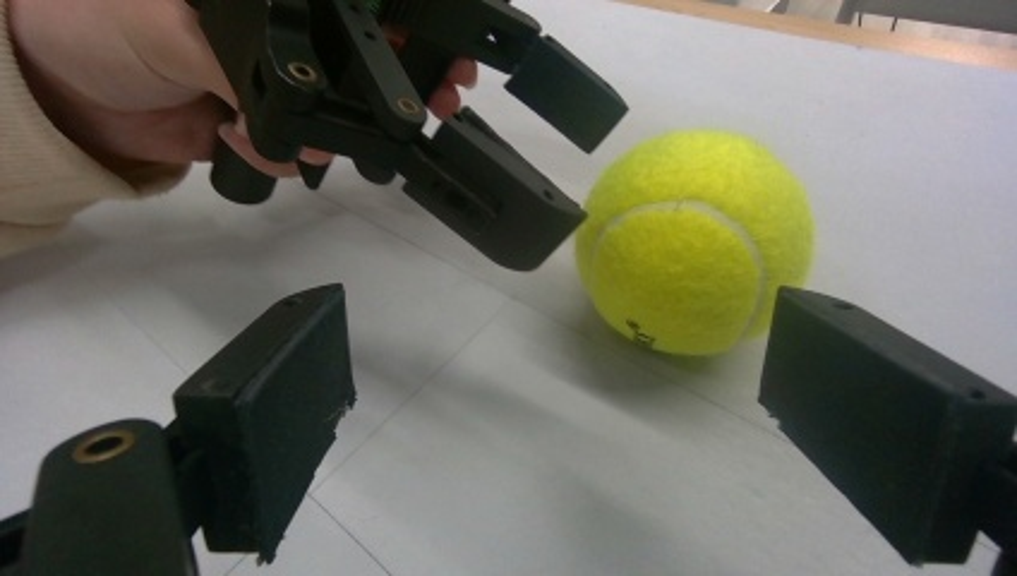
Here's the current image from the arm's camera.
For the tennis ball at <694, 234>, is its width over 120 mm?
Answer:
no
